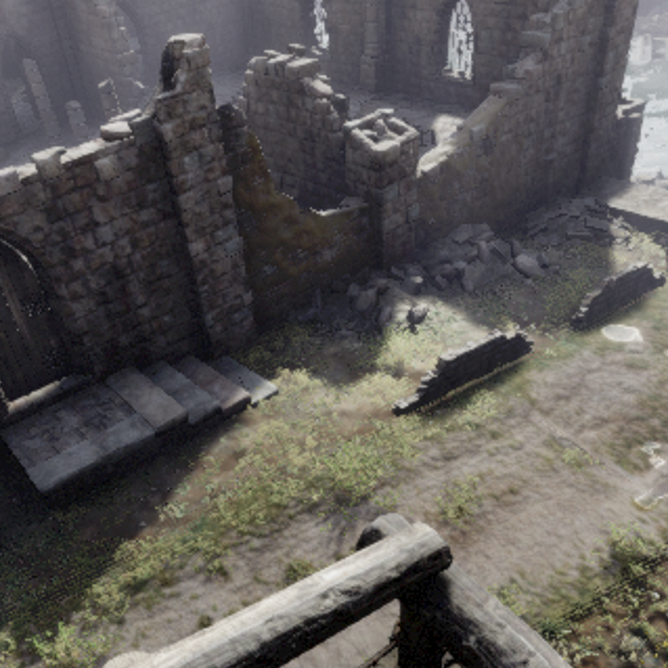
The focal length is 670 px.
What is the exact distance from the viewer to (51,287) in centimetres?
1305

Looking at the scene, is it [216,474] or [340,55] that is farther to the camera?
[340,55]

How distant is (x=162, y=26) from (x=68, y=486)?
26.9 meters

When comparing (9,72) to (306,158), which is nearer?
(306,158)

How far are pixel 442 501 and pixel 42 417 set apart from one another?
329 inches

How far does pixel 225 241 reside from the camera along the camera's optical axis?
14923 mm

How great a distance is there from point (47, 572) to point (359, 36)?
2591 cm

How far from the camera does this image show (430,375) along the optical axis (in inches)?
558

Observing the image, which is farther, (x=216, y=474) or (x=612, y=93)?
(x=612, y=93)

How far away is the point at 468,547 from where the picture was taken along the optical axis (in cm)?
1103

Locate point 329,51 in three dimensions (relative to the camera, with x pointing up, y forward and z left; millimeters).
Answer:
(12857, 31618, 316)

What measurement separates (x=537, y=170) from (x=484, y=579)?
1566 cm

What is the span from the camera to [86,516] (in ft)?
39.9

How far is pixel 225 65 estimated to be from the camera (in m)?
35.4

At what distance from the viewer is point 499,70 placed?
2519 centimetres

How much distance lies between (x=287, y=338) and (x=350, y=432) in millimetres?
3869

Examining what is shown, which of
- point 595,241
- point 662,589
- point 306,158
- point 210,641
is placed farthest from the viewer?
point 595,241

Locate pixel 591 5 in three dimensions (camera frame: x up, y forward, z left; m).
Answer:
(9.57, 20.85, -7.47)

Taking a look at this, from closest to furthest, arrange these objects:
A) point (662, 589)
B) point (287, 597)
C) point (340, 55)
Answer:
point (287, 597), point (662, 589), point (340, 55)

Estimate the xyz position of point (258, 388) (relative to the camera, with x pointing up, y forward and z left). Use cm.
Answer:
(-125, 1485, 173)

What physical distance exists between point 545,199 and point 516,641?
20.7m

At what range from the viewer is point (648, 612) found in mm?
10163

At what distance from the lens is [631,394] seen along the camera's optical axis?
14.3 metres
